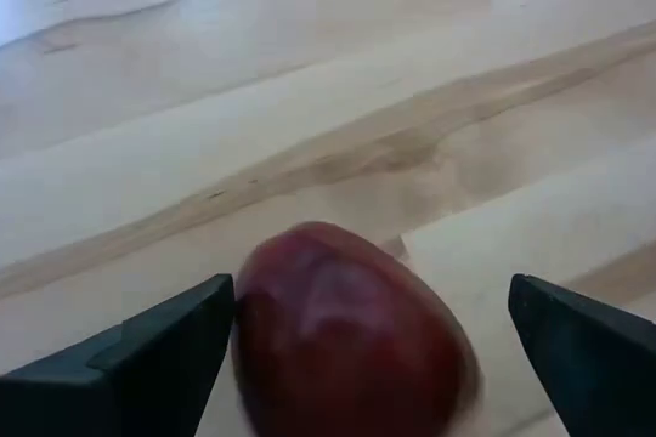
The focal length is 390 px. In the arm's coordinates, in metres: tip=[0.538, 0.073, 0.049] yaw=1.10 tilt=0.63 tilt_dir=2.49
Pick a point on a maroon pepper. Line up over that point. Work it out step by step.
Maroon pepper: at (348, 334)
Going straight down, the gripper lands at: (374, 291)
Gap right in the picture ≈ -0.008 m
Gap up in the picture ≈ -0.012 m
Picture right, in the arm's axes = (cos(yaw), sin(yaw)) = (cos(1.10), sin(1.10)) = (0.454, 0.891)
Picture up, in the arm's axes = (-sin(yaw), cos(yaw)) = (-0.891, 0.454)
Move = gap right · picture right + gap up · picture up = -0.008 · (0.454, 0.891) + (-0.012) · (-0.891, 0.454) = (0.007, -0.013) m
Goal = tip + move = (0.538, 0.073) + (0.007, -0.013) = (0.545, 0.060) m
Length of the move = √(0.007² + (-0.013)²) = 0.015 m
Lined up already (within 0.02 m)? 0.015 < 0.02, so yes
